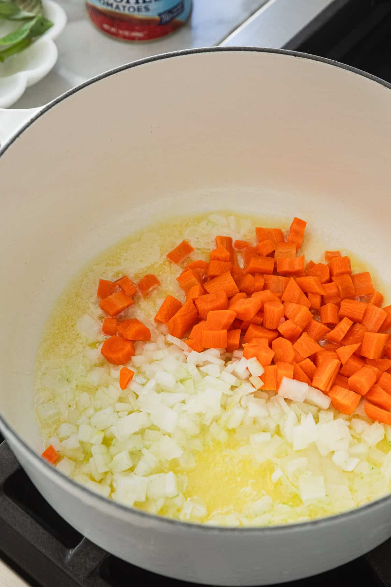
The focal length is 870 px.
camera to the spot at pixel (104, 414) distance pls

Maybe 48.0cm.

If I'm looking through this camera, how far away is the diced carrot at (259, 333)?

Approximately 51.2cm.

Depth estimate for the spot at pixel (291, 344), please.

50.8cm.

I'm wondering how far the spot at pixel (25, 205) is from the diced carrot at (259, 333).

15.4cm or so.

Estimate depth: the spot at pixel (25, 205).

Maybe 49.8cm.

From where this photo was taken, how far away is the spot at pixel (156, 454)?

It's 46.8cm away.

